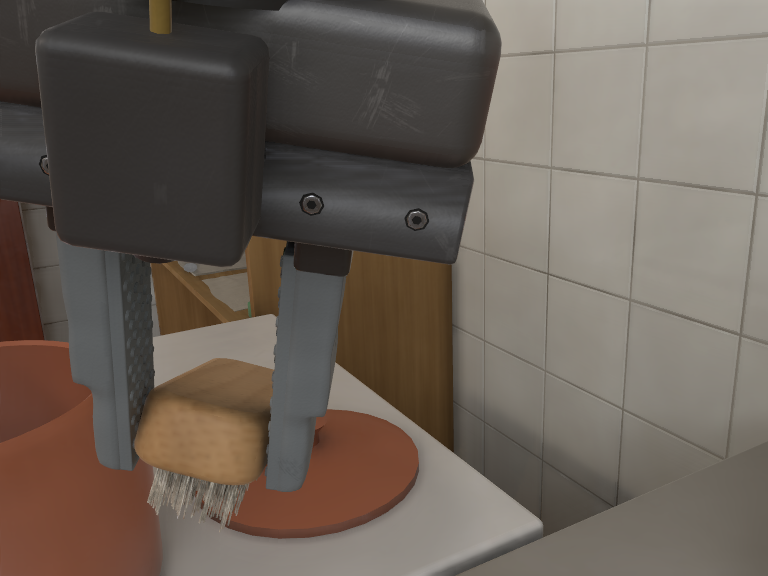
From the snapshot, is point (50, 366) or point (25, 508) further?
point (50, 366)

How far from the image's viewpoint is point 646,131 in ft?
2.612

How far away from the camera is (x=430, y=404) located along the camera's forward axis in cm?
125.2

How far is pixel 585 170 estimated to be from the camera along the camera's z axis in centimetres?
89.0

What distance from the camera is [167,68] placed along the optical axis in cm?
10.2

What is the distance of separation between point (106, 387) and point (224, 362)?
0.268 ft

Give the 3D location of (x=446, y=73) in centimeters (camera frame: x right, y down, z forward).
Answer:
(1.1, -3.7, 12.1)

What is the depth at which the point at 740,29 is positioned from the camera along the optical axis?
26.66 inches

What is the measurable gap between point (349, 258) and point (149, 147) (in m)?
0.055

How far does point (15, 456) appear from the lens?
36.1 cm

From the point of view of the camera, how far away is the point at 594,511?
98.7cm

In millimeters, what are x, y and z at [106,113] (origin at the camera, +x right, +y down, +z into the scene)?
(-42, -26, 105)

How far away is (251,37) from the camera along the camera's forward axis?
4.54 inches

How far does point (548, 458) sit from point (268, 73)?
1.024m

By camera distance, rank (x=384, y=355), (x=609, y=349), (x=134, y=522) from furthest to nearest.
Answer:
(x=384, y=355) → (x=609, y=349) → (x=134, y=522)

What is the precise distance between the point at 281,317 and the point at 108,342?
4.4cm

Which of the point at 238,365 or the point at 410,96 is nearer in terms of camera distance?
the point at 410,96

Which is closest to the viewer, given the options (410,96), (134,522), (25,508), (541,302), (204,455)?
(410,96)

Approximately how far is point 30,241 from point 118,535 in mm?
1542

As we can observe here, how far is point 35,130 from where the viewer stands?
0.130 m

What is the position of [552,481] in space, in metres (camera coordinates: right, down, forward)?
(0.258, 0.296, 1.060)

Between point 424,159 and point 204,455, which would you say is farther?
point 204,455

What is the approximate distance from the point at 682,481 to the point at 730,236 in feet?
0.988
